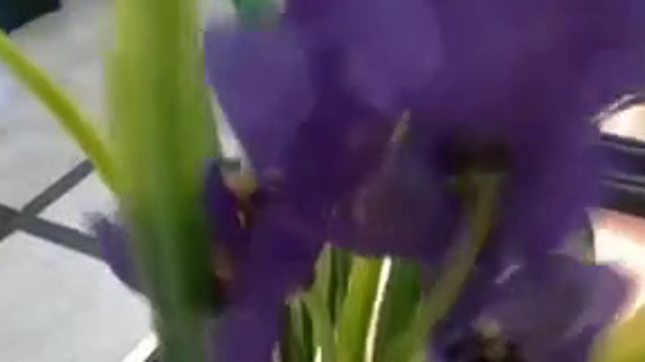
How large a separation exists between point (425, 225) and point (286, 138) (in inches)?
0.64

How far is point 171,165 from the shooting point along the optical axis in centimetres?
6.9

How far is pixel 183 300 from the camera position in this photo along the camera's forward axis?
0.07 metres

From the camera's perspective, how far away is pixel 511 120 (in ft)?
0.23

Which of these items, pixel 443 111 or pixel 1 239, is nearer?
pixel 443 111

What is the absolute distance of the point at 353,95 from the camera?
0.07 m

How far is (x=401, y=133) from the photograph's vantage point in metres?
0.07

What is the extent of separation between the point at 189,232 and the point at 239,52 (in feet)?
0.06

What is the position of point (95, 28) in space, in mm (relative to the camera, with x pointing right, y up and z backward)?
(-1043, 696, -3323)

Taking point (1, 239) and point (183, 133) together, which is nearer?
point (183, 133)

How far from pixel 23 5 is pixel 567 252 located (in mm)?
3663

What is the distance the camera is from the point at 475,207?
7.2cm

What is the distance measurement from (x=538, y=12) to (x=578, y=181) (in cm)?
1.6

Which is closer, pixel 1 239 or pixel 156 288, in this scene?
pixel 156 288

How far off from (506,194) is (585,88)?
12mm

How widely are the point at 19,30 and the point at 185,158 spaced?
3.64m

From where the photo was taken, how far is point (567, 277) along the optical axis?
74 mm

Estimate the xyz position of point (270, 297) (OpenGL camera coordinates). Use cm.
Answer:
(-0.5, -1.2, -7.4)

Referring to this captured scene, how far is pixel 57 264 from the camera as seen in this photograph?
6.186ft

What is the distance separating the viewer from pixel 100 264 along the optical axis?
187.8cm

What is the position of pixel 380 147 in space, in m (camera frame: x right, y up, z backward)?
(0.005, 0.003, -0.070)
